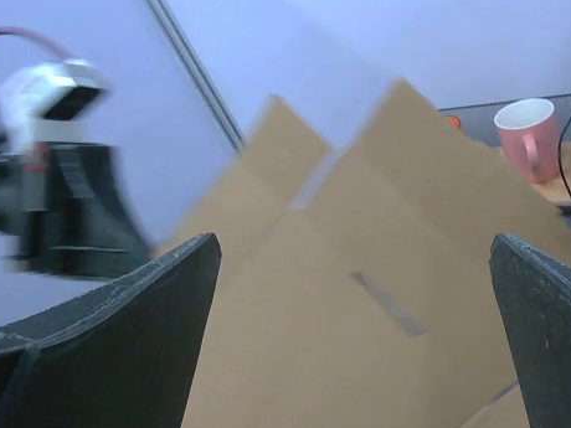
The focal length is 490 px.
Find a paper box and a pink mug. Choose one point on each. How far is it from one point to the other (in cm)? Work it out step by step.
Paper box: at (356, 355), depth: about 33.9 cm
Pink mug: at (525, 123), depth: about 68.4 cm
Offset across the image: about 31.0 cm
Depth offset = 68.4 - 33.9 = 34.5 cm
Straight-line distance = sqrt(offset across the image^2 + depth offset^2) = sqrt(31.0^2 + 34.5^2) = 46.4 cm
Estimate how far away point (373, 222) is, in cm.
32.4
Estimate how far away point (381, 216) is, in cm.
32.2
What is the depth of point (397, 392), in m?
0.335
